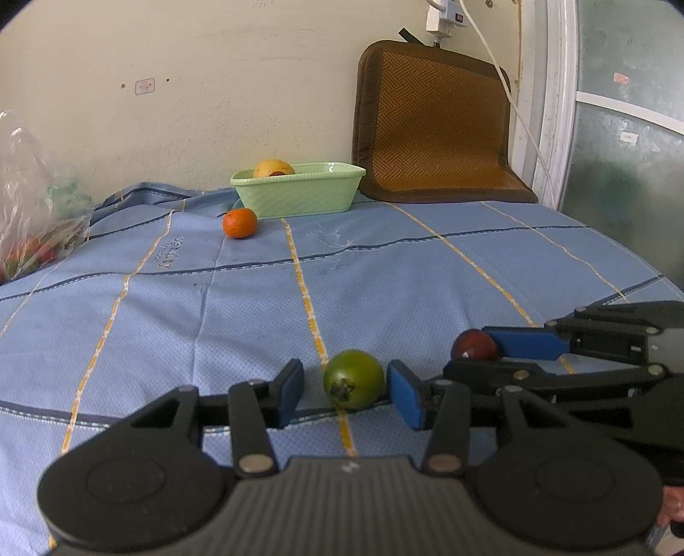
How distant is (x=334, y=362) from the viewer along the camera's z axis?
143 mm

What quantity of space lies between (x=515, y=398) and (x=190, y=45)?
553 millimetres

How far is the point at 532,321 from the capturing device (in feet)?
0.68

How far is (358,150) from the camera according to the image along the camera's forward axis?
499mm

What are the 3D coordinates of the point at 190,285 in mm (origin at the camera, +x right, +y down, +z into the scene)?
(-128, -8, 231)

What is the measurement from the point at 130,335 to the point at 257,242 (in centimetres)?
15.9

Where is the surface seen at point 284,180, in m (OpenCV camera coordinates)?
(-0.075, -0.131, 0.338)

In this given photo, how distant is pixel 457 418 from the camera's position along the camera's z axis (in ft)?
0.26

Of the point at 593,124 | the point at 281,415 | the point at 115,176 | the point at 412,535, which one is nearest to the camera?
the point at 412,535

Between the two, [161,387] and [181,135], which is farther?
[181,135]

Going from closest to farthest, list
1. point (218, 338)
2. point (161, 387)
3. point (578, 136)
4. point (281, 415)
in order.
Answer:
point (281, 415) → point (161, 387) → point (218, 338) → point (578, 136)

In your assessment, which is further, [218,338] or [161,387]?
[218,338]

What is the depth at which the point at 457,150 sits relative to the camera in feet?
1.83

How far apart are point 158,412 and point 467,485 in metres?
0.08

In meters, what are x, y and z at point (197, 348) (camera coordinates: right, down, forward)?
(-0.092, 0.031, 0.173)

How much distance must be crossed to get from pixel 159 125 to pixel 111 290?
31.1cm

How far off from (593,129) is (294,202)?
58.4 centimetres

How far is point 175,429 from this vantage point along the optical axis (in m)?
0.07

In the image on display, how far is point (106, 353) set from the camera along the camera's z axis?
162 mm

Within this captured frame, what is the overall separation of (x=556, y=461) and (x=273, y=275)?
0.755ft

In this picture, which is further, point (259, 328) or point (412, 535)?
point (259, 328)

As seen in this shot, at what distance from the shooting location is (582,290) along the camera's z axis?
0.809 ft

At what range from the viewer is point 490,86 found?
0.49 metres
